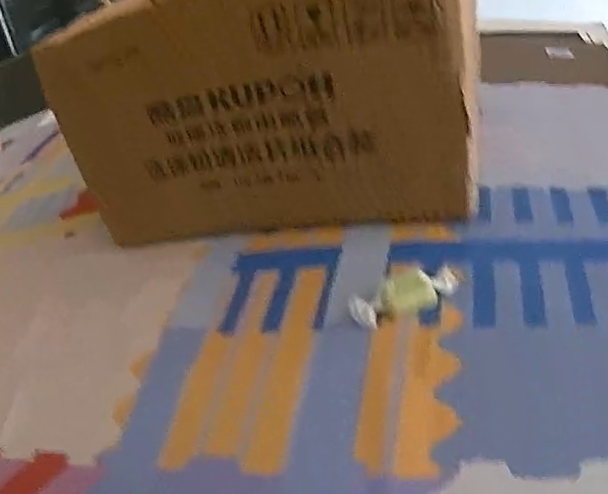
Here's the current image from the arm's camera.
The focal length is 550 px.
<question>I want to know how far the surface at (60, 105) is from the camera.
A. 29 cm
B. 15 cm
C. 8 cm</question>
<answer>A</answer>
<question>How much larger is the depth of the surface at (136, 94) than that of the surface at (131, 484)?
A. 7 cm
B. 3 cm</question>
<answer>A</answer>
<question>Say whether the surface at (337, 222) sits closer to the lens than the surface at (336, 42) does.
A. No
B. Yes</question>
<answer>A</answer>
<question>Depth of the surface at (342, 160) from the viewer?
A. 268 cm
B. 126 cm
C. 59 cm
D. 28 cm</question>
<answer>D</answer>
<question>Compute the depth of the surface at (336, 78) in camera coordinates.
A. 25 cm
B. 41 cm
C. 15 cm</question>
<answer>A</answer>
